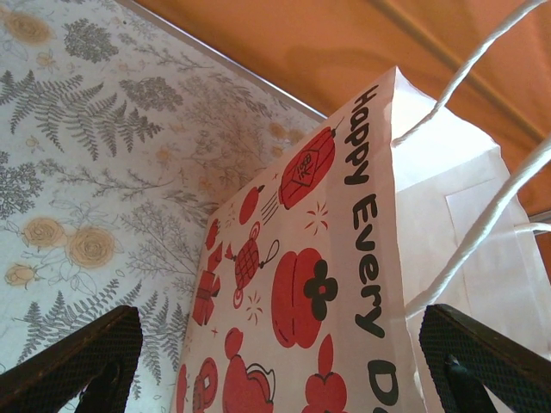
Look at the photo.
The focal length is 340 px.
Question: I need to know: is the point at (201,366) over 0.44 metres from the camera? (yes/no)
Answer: no

